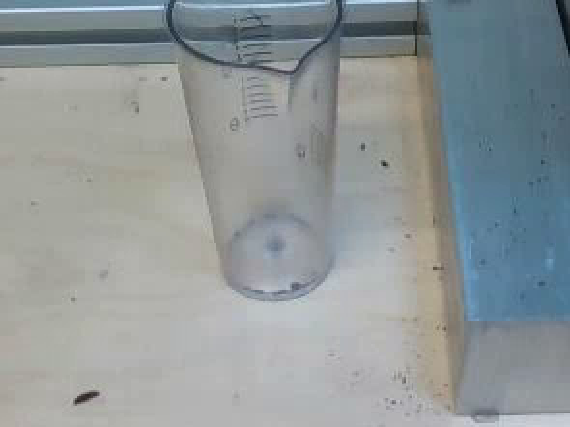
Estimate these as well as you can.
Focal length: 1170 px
Input: What is the depth value of pixel (x=87, y=321)?
(A) 77 cm (B) 41 cm
Output: B
Input: How far off is pixel (x=551, y=242) from whoever took this picture?
(A) 57 cm (B) 92 cm (C) 36 cm (D) 22 cm
Output: C
Input: How far would I have to move to get from pixel (x=499, y=342) to pixel (x=87, y=321) in a straight line?
(A) 8 cm (B) 4 cm (C) 2 cm (D) 14 cm
Output: D
Input: does pixel (x=499, y=342) sit further than 10 cm away from the lens
(A) No (B) Yes
Output: B
Input: Give me the depth of pixel (x=240, y=339).
(A) 18 cm (B) 40 cm (C) 86 cm
Output: B
Input: Distance of pixel (x=528, y=161) from the lens?
(A) 38 cm (B) 19 cm
Output: A
Input: how much farther is pixel (x=55, y=107) compared to pixel (x=24, y=331)
(A) 18 cm (B) 8 cm (C) 12 cm
Output: B
